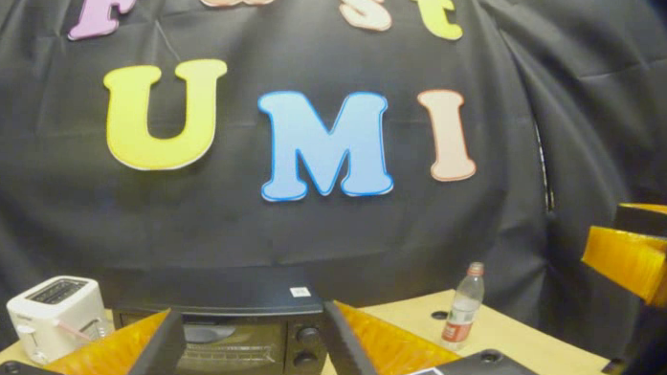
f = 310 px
**Question:** If I'm looking through this camera, how far away is point (322,43) (millimetres)?
**Answer:** I'd say 836 mm.

**Question:** Which lies at a shorter distance from the camera: the plastic bottle at (464,306) or the black electric oven at (242,344)?
**Answer:** The black electric oven.

**Question:** Where along the depth axis is the white toaster at (55,304), counting from the camera (millimetres)?
**Answer:** The depth is 345 mm.

**Question:** how far the white toaster at (55,304) from the plastic bottle at (464,306)
Report lengths in millimetres.
**Answer:** It comes to 778 mm.

**Question:** quick q: point (162,159) farther from cam than point (421,0)?
**Answer:** no

**Question:** Guess how far point (6,213) is from the lens. Report lengths in millimetres.
**Answer:** 495 mm from the camera.

**Question:** How far does the camera sit from point (43,147) (millimetres)?
**Answer:** Maybe 553 mm.

**Question:** What depth does the camera see point (266,57) at (millimetres)?
**Answer:** The depth is 783 mm.

